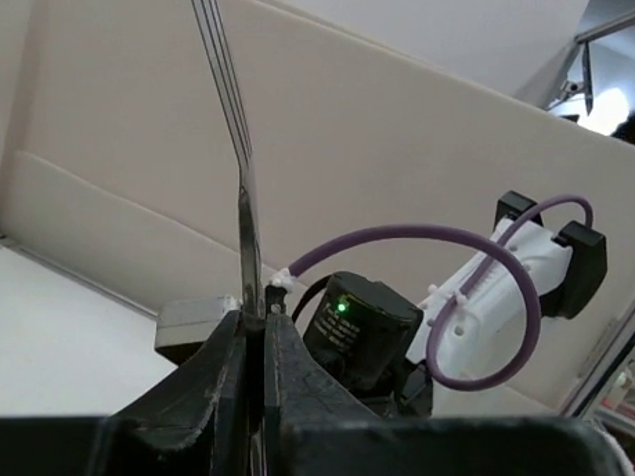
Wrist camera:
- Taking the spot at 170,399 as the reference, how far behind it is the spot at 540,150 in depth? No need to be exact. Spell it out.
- Seven hundred eleven millimetres
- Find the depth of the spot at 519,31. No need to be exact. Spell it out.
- One thousand nine hundred sixty-eight millimetres
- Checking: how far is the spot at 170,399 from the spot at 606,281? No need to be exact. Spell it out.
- Eight hundred sixty-seven millimetres
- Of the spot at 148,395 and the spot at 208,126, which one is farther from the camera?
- The spot at 208,126
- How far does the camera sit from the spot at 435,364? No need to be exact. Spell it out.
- Four hundred five millimetres
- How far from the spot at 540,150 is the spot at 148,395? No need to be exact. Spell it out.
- Eight hundred millimetres
